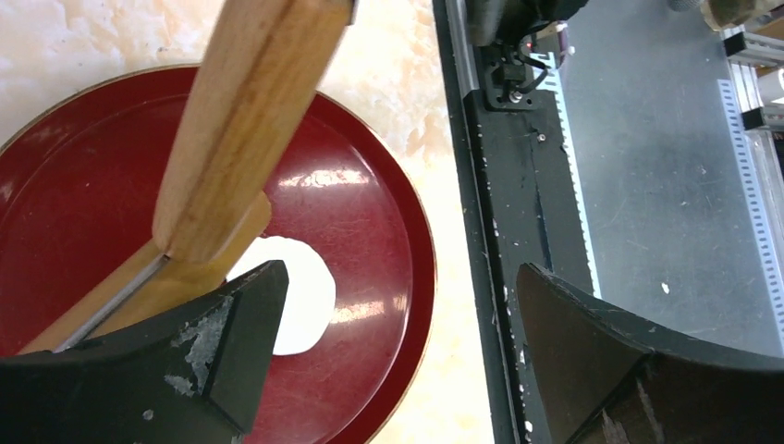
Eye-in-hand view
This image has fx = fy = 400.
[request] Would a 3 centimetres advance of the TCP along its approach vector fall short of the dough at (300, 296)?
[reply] yes
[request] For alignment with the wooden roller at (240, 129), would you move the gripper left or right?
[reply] left
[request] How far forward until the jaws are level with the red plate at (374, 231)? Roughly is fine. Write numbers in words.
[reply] thirteen centimetres
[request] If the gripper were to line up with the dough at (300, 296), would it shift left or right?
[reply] left
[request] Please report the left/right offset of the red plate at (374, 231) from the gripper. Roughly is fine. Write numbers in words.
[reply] left two centimetres
